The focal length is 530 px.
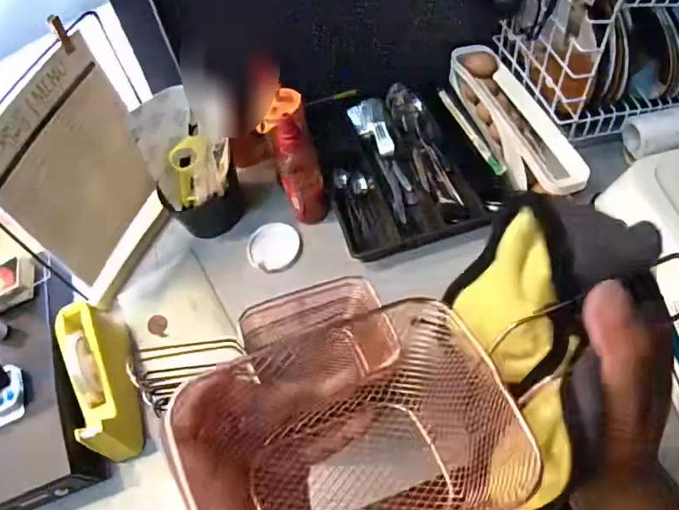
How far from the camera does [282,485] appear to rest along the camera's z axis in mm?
249

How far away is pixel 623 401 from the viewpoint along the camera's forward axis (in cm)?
18.5

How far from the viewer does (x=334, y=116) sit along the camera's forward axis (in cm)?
84.5

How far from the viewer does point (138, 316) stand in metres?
0.733

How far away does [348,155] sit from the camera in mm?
808

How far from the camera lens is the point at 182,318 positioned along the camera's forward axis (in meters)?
0.716

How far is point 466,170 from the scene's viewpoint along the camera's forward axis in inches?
30.80
